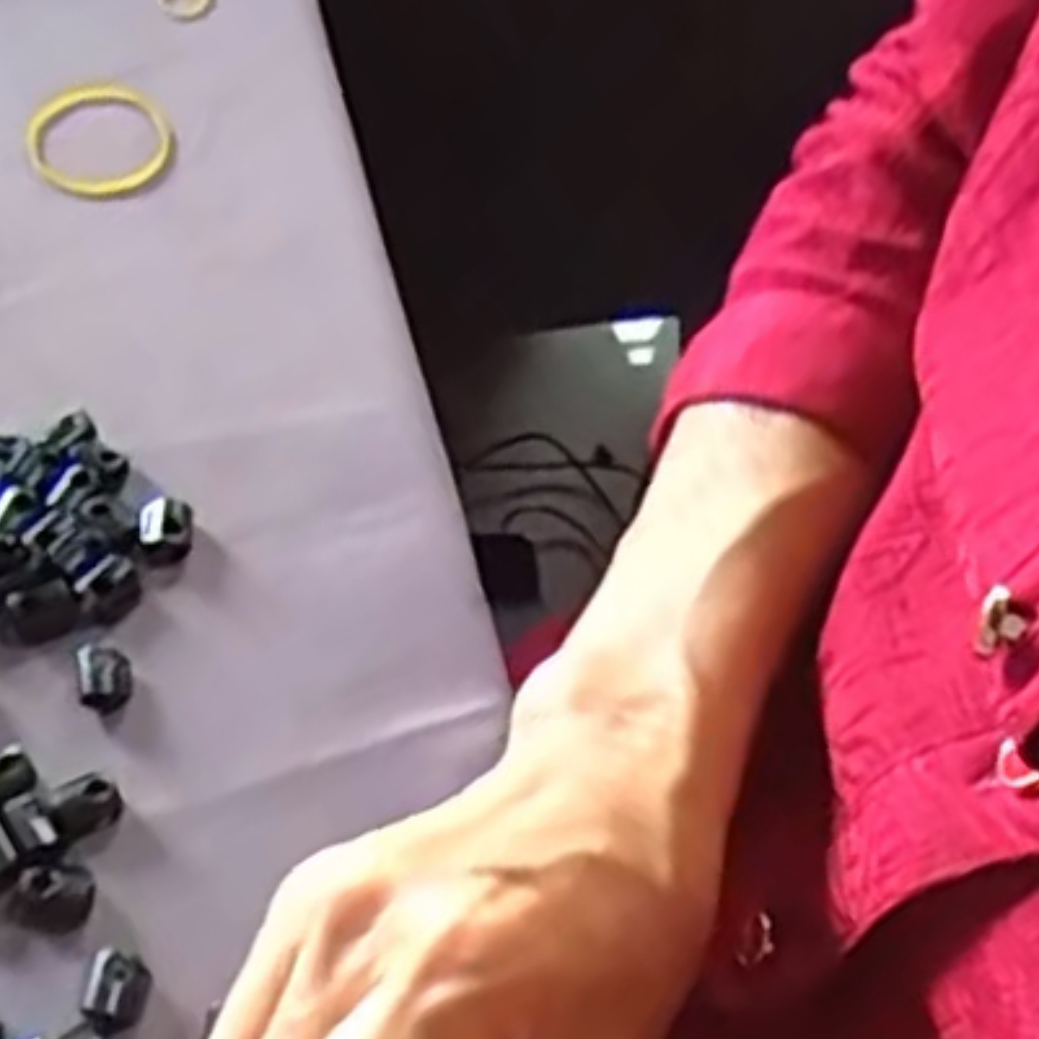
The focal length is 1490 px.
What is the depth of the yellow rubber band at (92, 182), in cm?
47.2
